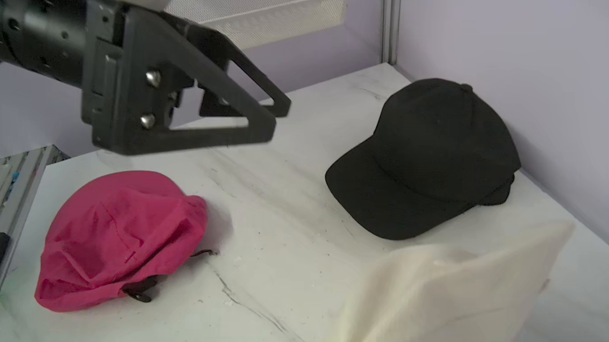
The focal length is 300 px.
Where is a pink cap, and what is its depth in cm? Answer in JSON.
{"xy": [126, 230], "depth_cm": 40.0}
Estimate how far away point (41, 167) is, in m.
0.549
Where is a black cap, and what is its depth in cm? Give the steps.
Position in the image: (438, 161)
Edges: (366, 228), (490, 107)
Apparent size = sqrt((490 - 366)^2 + (228 - 107)^2) = 173 px
Physical size: about 20.3 cm
Distance = focal length * physical size / apparent size = 300 * 20.3 / 173 = 35.2 cm
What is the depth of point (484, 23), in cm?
46.8
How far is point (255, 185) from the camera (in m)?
0.475
